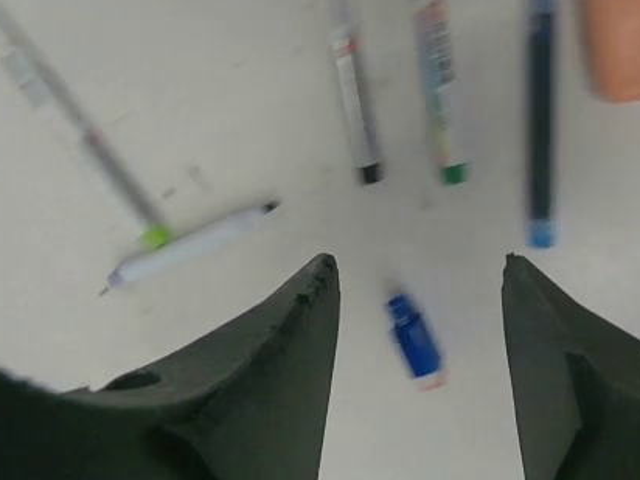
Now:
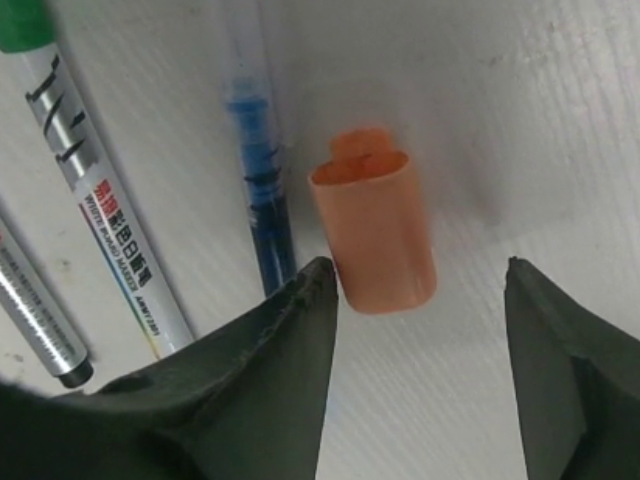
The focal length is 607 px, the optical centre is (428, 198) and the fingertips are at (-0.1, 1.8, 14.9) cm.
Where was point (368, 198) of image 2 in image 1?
out of view
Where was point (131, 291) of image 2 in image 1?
[434, 88]
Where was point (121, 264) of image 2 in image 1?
[433, 63]
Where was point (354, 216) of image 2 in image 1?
[611, 8]
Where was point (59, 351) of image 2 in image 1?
[367, 144]
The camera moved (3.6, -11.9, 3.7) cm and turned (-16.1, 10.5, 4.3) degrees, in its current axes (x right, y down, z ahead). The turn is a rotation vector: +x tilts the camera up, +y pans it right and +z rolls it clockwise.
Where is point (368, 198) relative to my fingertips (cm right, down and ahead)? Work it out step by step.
Match in image 1: out of view, so can't triangulate
Depth by eye ≈ 13.3 cm
Right of the camera = (x - centre x) × depth / focal length = (368 - 428) × 13.3 / 607 = -1.3 cm
Down from the camera = (y - centre y) × depth / focal length = (198 - 198) × 13.3 / 607 = 0.0 cm
Offset = (right, down, depth) - fingertips = (-1.3, 0.0, 13.3) - (-0.1, 1.8, 14.9) = (-1.2, -1.8, -1.6) cm
If I closed now, would that point be between the fingertips? no
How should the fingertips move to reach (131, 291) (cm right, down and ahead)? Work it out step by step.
Match in image 1: (434, 88)
Lens distortion: small
Corrected for the turn = (434, 88) rotated by (16.1, -10.5, -4.3) degrees = (300, -103)
Parallax in y = -103 - 291 = -394 px
Pixels from centre = -103 - 198 = -301 px
Depth = (focal length × move down - pixels from centre × move ahead) / parallax = (607 × (-11.9) - (-301) × 3.7) / (-394) = (-7223.3 - (-1113.7)) / (-394) = -6109.6 / (-394) = 15.5 cm
Right of the camera = (x - centre x) × depth / focal length = (131 - 428) × 15.5 / 607 = -7.6 cm
Down from the camera = (y - centre y) × depth / focal length = (291 - 198) × 15.5 / 607 = 2.4 cm
Offset = (right, down, depth) - fingertips = (-7.6, 2.4, 15.5) - (-0.1, 1.8, 14.9) = (-7.5, 0.6, 0.6) cm
If I closed now, would that point be between the fingertips? no
